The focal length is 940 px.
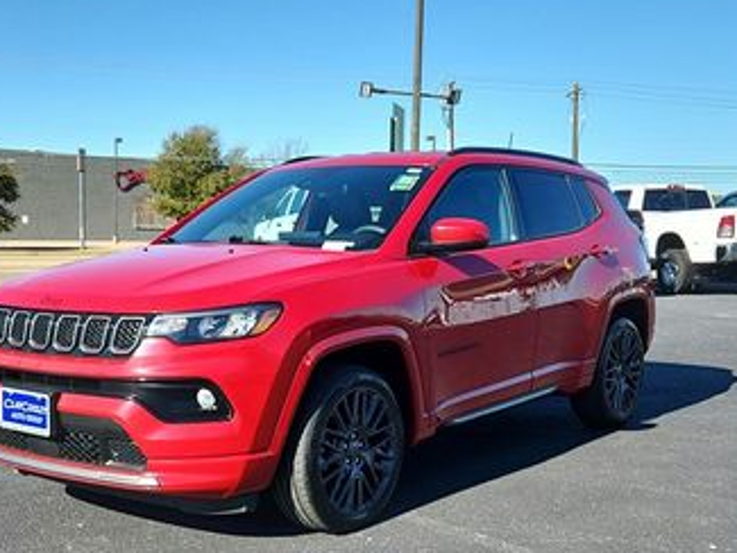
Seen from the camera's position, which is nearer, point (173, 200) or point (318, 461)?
point (318, 461)

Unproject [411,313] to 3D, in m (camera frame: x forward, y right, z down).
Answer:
(4.54, 0.21, 0.18)

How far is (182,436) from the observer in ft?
12.4

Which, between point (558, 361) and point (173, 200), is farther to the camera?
point (173, 200)

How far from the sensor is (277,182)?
5654 mm

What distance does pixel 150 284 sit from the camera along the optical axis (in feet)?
13.2

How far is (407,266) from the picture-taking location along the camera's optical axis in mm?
4614

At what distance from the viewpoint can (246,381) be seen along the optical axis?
3.83 meters

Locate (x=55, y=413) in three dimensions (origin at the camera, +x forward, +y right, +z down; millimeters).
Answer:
(3902, -1307, 573)

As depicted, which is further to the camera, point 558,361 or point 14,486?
point 558,361

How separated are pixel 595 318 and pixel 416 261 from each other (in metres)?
1.94

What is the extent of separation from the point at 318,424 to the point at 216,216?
183 cm

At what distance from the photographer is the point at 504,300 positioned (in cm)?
524

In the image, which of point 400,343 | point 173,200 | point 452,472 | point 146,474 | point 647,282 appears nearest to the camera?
point 146,474

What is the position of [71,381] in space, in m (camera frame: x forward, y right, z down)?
(3.91, -1.24, 0.44)

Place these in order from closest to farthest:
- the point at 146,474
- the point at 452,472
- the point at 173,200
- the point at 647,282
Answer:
the point at 146,474 < the point at 452,472 < the point at 647,282 < the point at 173,200

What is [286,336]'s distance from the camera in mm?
3934

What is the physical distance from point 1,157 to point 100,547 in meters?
79.3

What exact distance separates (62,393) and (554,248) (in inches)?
124

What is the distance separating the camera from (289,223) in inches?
204

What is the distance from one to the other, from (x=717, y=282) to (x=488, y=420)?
15.6 meters

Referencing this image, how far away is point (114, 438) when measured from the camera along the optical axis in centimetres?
381

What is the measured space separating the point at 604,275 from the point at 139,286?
3375 mm
